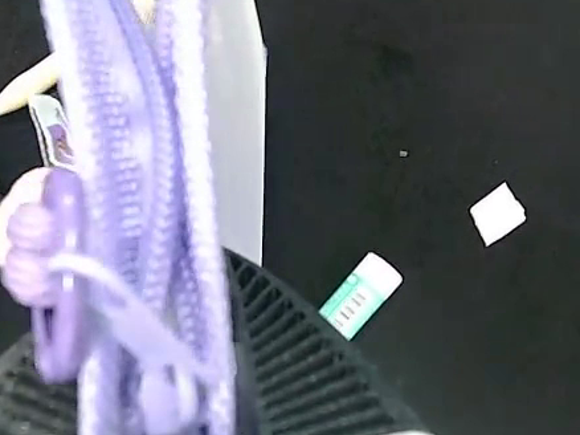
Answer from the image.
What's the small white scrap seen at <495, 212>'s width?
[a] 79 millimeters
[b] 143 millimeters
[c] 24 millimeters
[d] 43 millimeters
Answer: [c] 24 millimeters
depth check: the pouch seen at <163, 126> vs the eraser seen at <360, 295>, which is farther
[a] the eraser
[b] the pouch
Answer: [a] the eraser
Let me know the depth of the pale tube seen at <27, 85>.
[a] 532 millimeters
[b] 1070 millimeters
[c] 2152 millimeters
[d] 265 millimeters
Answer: [d] 265 millimeters
